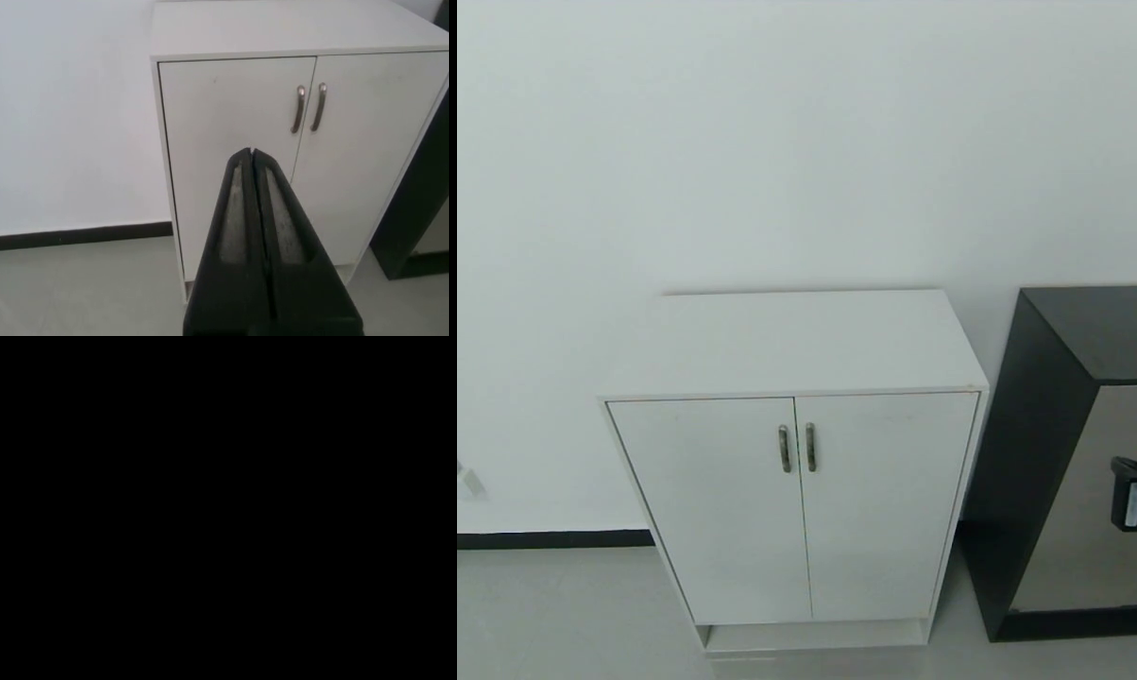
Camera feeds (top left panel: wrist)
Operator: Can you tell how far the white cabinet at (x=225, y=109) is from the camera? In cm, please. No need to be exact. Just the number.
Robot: 54
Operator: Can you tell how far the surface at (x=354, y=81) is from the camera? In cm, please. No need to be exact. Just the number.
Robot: 55
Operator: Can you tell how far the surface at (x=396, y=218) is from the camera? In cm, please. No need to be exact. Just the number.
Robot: 98
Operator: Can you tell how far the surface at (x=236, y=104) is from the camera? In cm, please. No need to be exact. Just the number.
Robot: 53
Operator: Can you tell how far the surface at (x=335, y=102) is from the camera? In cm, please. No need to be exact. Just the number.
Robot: 57
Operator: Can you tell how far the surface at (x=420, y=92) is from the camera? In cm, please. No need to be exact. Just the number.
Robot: 58
